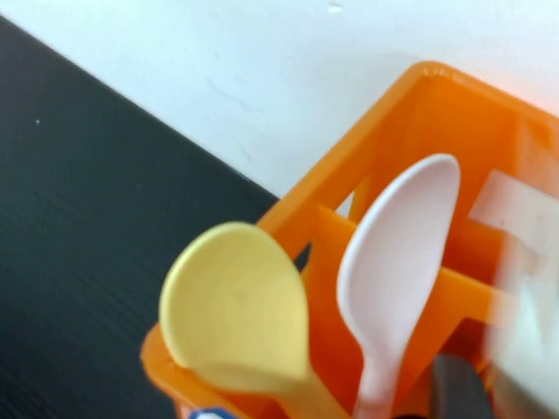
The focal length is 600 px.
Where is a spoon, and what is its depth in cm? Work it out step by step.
Position in the image: (232, 298)
Opposite edges: (194, 371), (308, 332)
Apparent size = √((308 − 194)² + (371 − 332)²) = 120 px
True size ≈ 3.0 cm
Depth = focal length × true size ÷ apparent size = 600 × 3.0 ÷ 120 = 15.0 cm
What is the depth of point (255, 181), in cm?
34.8
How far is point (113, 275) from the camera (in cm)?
29.6
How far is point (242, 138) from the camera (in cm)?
33.8
